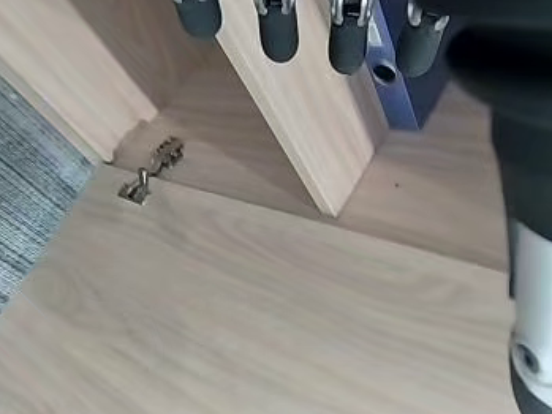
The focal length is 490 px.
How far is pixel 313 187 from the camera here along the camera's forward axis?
0.43 m

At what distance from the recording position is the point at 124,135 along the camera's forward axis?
68.6cm

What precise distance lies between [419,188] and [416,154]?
0.04 metres

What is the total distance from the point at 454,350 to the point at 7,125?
0.58 metres

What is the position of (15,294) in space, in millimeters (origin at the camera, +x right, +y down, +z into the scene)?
(-322, 109, 647)

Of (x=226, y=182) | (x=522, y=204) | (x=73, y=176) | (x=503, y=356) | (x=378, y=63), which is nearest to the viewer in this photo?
(x=522, y=204)

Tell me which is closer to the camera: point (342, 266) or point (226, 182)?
point (342, 266)

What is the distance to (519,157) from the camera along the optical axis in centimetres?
6.3

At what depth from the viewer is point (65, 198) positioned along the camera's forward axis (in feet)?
2.35

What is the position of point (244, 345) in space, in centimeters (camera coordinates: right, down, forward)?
(-2.7, 12.3, 44.8)

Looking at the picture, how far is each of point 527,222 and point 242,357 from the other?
1.325ft

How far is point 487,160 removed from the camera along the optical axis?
0.43 m

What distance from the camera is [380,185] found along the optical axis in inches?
18.24

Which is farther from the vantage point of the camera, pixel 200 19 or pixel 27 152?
pixel 27 152

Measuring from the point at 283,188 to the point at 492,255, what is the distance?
0.22 meters

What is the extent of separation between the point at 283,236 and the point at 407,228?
121 mm

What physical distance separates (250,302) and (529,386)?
1.285 feet

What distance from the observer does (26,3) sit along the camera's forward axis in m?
0.56

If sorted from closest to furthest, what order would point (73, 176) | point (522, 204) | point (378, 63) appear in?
point (522, 204)
point (378, 63)
point (73, 176)

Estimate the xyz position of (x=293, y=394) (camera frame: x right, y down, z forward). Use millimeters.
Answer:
(15, 151, 405)

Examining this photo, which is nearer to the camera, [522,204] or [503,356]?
[522,204]

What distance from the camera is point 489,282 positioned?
1.203 feet

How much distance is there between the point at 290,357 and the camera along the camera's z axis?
421 millimetres
